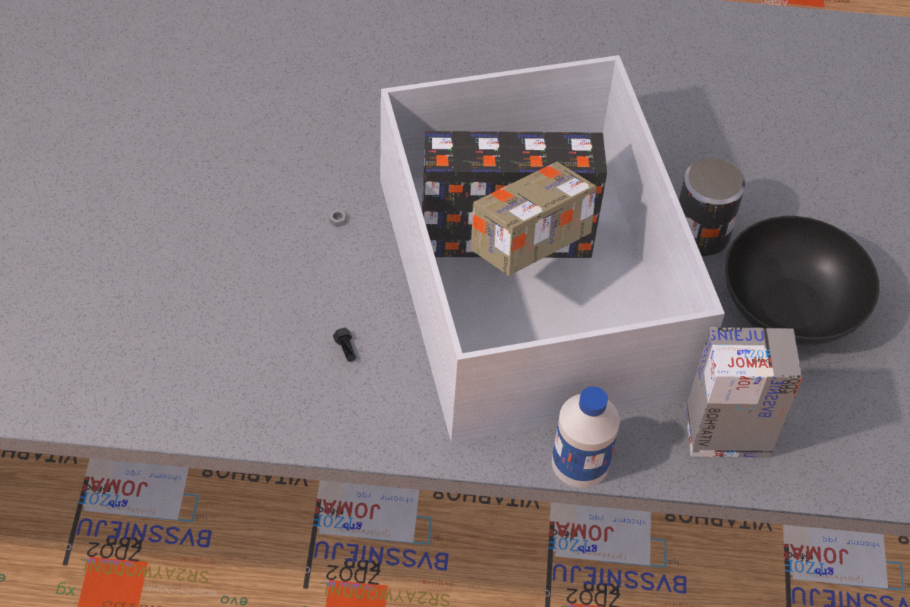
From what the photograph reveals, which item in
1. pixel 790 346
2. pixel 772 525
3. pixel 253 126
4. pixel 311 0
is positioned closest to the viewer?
pixel 790 346

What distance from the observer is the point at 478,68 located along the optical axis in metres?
2.162

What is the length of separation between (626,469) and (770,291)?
0.320 metres

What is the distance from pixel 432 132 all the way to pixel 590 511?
0.890 m

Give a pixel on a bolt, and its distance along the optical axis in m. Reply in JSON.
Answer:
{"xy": [345, 342], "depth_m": 1.869}

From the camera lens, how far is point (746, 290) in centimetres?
194.5

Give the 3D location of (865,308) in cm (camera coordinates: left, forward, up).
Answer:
(-49.3, 189.9, -0.6)

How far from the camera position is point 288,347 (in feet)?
6.166

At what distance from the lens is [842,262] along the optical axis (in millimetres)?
1952

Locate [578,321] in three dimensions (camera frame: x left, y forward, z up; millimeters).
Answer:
(-150, 1916, -22)

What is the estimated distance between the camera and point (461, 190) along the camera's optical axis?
1.860m

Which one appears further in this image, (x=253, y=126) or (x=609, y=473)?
(x=253, y=126)

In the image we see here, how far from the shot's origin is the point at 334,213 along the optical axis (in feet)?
6.530

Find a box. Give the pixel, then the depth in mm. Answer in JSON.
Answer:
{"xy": [742, 391], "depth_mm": 1703}

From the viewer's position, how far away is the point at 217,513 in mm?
2503

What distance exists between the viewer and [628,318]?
1.922 metres

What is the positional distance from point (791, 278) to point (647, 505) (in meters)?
0.373

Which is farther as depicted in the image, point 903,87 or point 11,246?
point 903,87

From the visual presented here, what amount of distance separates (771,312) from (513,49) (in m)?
0.537
